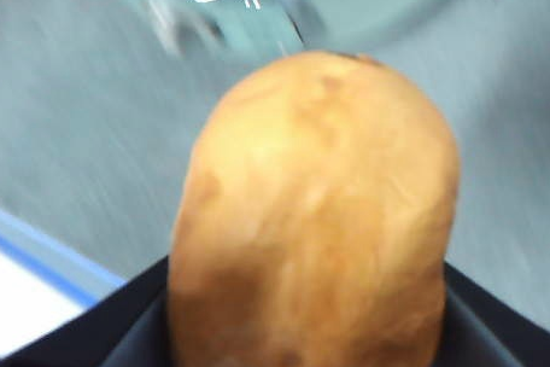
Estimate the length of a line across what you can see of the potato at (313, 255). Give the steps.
True size ≈ 4.9 cm
Edges: (173, 239), (442, 270)
Size in pixels = √((442 - 173)² + (270 - 239)²) = 271 px
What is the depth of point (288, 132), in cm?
8.9
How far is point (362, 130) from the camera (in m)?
0.09
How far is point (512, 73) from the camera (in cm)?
31.8
